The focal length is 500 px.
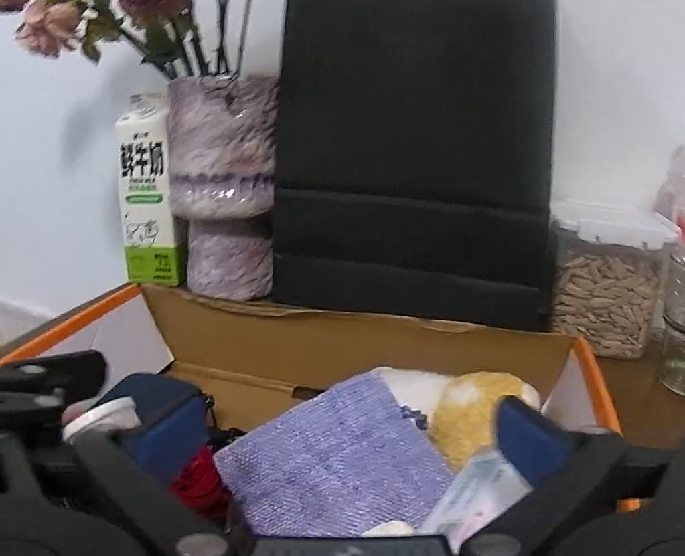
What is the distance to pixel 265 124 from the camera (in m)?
0.482

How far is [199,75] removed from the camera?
45.6 centimetres

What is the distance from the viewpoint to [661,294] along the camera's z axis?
371 millimetres

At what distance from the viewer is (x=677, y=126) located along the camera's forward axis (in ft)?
1.337

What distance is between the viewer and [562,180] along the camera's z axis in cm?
47.3

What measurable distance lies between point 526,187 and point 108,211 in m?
0.614

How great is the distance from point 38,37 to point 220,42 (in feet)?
0.629

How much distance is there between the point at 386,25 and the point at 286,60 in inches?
3.93

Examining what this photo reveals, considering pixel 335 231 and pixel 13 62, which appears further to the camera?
pixel 13 62

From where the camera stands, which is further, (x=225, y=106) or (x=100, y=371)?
(x=225, y=106)

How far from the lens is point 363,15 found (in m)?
0.398

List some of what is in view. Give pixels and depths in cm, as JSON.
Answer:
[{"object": "purple cloth", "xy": [337, 459], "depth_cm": 20.8}, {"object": "black paper bag", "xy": [417, 148], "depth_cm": 41.3}, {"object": "red flower", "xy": [199, 483], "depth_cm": 20.1}, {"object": "cardboard box", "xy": [370, 342], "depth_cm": 32.9}, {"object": "vase", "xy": [226, 188], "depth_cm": 48.2}]

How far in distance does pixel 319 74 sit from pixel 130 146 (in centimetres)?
25.3

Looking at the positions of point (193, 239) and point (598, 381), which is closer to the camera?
point (598, 381)

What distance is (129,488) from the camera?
67mm

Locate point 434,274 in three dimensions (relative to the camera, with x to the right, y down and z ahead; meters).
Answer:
(0.081, -0.003, 0.437)

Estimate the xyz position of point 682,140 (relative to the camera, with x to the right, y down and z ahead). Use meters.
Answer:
(0.348, -0.142, 0.410)

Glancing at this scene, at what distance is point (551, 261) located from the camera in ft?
1.308
